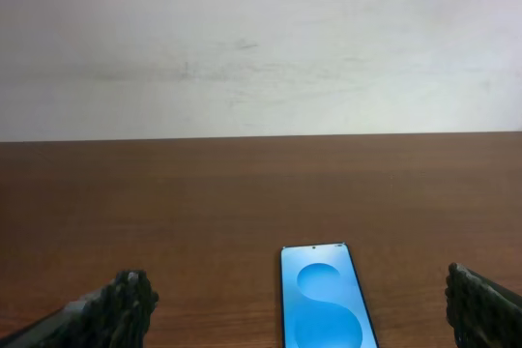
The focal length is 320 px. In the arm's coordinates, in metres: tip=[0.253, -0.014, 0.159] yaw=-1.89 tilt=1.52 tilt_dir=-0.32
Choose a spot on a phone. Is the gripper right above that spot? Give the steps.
Phone: pixel (326, 319)
Where the gripper would land: below the picture
Offset right in the picture: about 0.023 m
Offset up in the picture: about 0.107 m
Picture right, in the arm's axes = (cos(yaw), sin(yaw)) = (cos(-1.89), sin(-1.89)) = (-0.314, -0.949)
Picture up, in the arm's axes = (-sin(yaw), cos(yaw)) = (0.949, -0.314)
Move = offset right * picture right + offset up * picture up = 0.023 * (-0.314, -0.949) + 0.107 * (0.949, -0.314) = (0.094, -0.055) m
New position = tip + move = (0.253, -0.014) + (0.094, -0.055) = (0.347, -0.069) m
Length of the move = sqrt(0.094^2 + (-0.055)^2) = 0.109 m
Lined up (within 0.02 m)? 0.109 >= 0.02, so no
